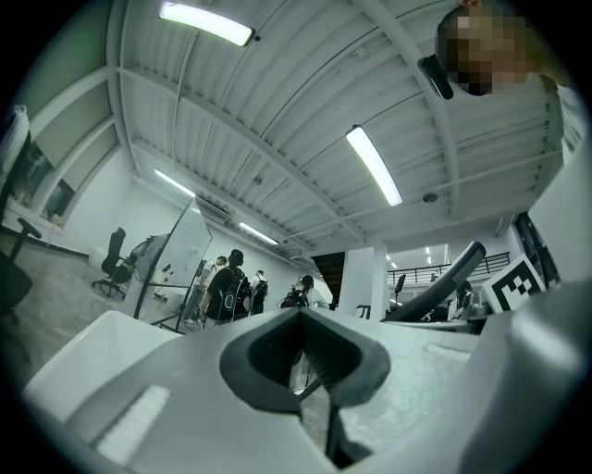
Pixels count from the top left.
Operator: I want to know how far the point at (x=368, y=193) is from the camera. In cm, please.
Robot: 201.0 cm
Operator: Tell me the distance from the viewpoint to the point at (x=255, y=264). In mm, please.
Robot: 4391 mm
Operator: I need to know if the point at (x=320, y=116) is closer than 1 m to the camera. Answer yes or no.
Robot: no
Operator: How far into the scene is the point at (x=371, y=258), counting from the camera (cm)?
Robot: 331.3 cm
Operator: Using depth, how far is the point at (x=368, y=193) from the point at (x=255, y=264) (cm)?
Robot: 377.5 cm
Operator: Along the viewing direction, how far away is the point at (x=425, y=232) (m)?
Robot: 2.003 m
